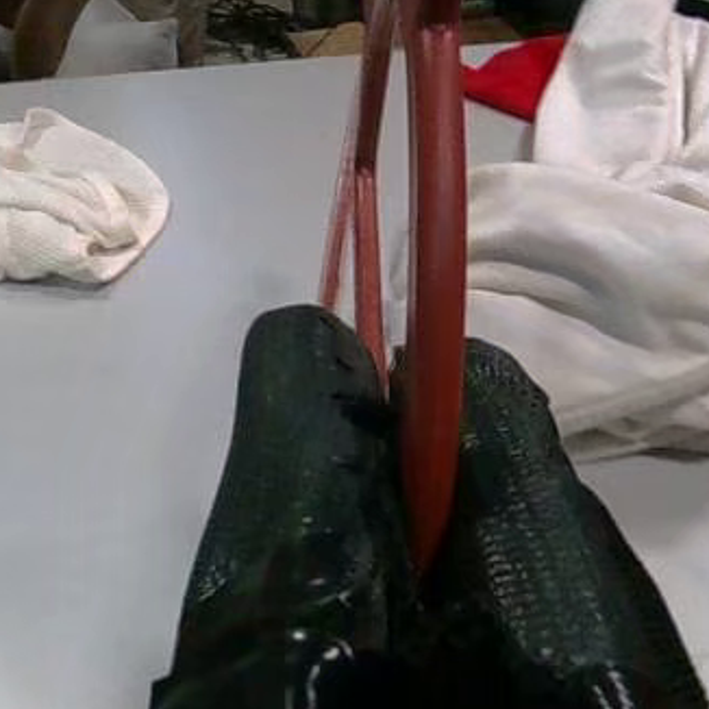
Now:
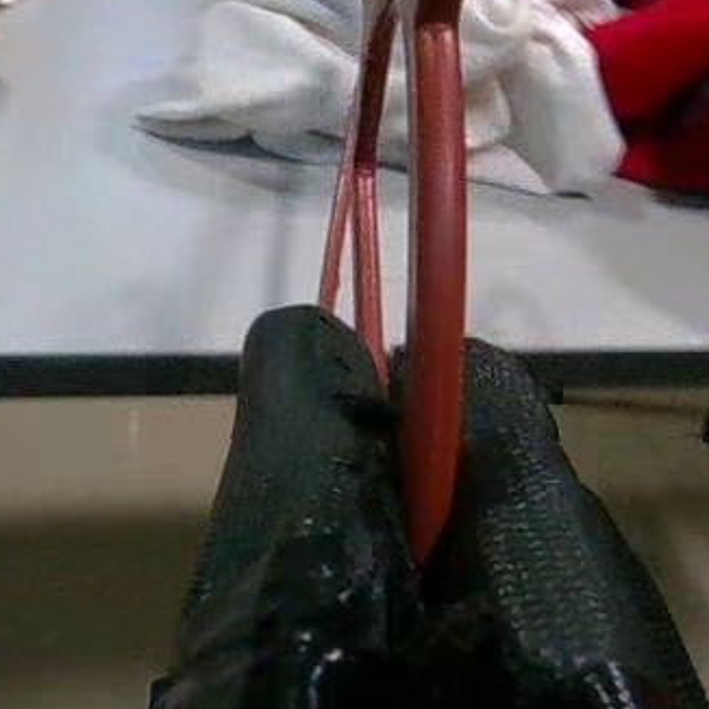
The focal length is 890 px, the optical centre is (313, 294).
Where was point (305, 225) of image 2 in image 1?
hidden
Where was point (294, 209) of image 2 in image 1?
hidden
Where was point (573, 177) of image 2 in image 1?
out of view
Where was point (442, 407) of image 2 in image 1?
on the gripper
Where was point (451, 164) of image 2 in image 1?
moved
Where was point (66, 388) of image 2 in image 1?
out of view
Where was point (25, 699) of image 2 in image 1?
out of view
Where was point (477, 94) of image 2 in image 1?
out of view
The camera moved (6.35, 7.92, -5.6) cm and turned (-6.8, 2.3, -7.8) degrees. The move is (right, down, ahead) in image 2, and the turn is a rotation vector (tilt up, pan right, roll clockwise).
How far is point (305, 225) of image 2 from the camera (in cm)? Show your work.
Match in image 1: hidden, so can't triangulate
Depth ≈ 30.4 cm
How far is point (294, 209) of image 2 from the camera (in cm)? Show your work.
Match in image 1: hidden, so can't triangulate
Depth ≈ 31.2 cm
